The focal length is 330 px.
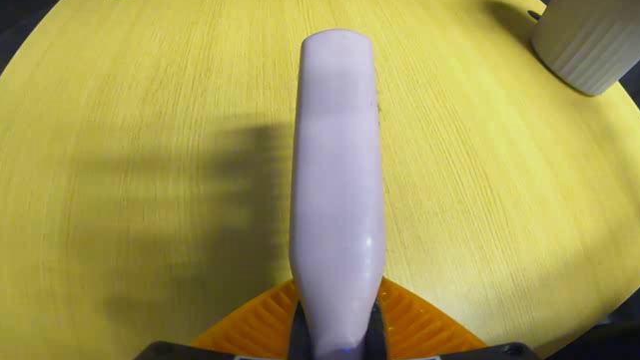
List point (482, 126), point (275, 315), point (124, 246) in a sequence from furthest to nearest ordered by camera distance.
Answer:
point (482, 126) > point (124, 246) > point (275, 315)

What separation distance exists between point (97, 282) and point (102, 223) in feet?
0.170

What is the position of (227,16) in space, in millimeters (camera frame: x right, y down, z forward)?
(-119, -226, 335)

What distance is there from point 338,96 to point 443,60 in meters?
0.293

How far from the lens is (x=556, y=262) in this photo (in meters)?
0.231

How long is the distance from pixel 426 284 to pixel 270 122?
195 millimetres

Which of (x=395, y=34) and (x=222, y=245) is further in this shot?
(x=395, y=34)

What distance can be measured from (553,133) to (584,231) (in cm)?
14.5

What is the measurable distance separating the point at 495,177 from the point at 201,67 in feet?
1.030

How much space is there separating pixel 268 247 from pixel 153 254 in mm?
83

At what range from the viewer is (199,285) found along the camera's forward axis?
0.194 meters

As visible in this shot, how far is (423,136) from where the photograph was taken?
28.1cm

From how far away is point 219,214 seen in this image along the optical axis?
221 millimetres

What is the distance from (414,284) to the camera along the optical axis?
0.214m

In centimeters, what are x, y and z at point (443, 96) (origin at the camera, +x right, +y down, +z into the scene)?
(13.3, -9.9, 31.2)

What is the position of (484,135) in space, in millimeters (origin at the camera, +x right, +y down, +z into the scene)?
(168, -48, 293)

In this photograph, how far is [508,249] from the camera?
0.768 feet

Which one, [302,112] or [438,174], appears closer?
[302,112]

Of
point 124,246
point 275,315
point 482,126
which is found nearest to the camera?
point 275,315

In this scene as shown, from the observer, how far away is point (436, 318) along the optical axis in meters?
0.106

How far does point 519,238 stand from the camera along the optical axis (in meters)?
0.240

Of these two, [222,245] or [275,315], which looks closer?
[275,315]

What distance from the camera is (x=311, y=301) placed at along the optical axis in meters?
0.106
